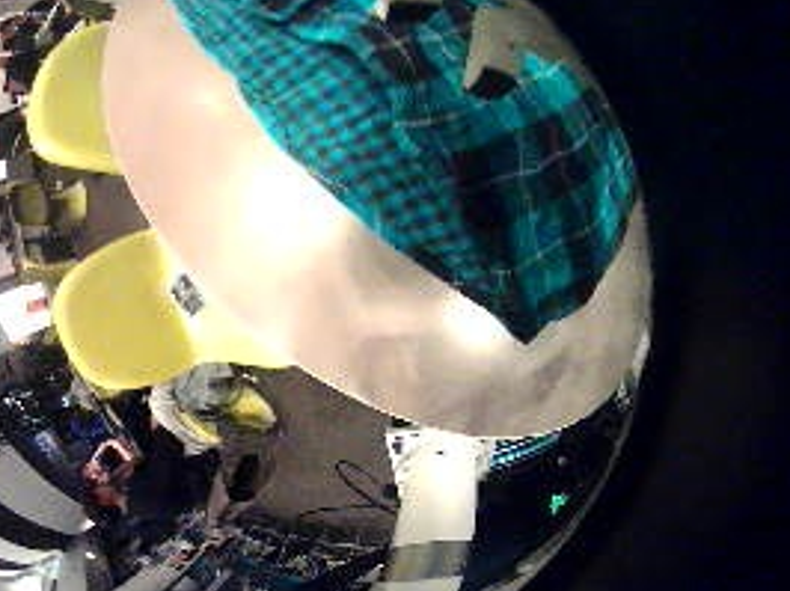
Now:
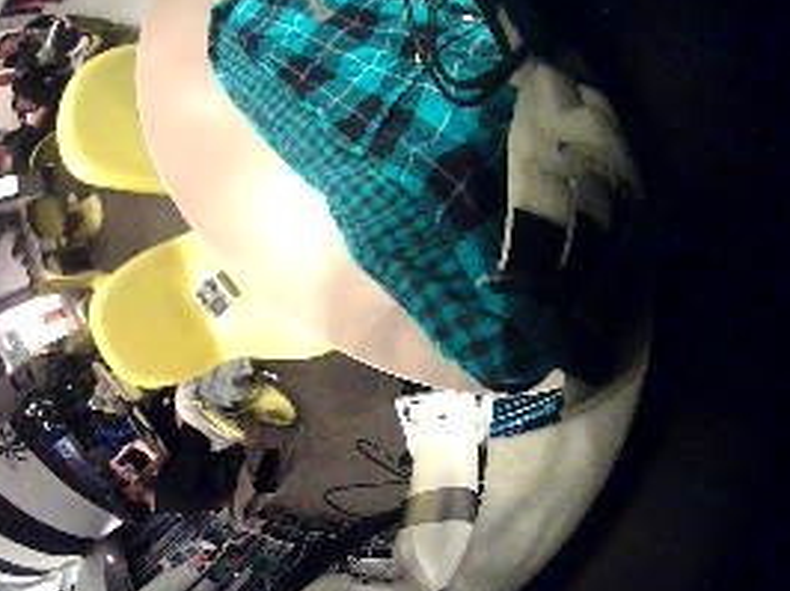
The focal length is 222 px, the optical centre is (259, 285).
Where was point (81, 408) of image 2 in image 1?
[59, 403]
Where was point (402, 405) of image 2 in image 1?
[391, 438]
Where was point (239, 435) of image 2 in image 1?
[215, 439]
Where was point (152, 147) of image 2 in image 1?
[110, 117]
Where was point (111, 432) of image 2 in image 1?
[86, 429]
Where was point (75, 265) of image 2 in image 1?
[56, 255]
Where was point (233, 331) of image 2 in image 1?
[207, 332]
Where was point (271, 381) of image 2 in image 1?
[251, 384]
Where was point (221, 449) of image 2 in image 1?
[195, 454]
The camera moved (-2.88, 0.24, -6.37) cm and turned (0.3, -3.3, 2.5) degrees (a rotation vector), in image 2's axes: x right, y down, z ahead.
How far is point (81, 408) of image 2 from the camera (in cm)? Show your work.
Same point in image 1: (59, 403)
Lens distortion: too large to triangulate
Depth ≈ 309.3 cm
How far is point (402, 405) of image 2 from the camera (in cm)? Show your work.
Same point in image 1: (391, 438)
Lens distortion: too large to triangulate
Depth ≈ 25.5 cm
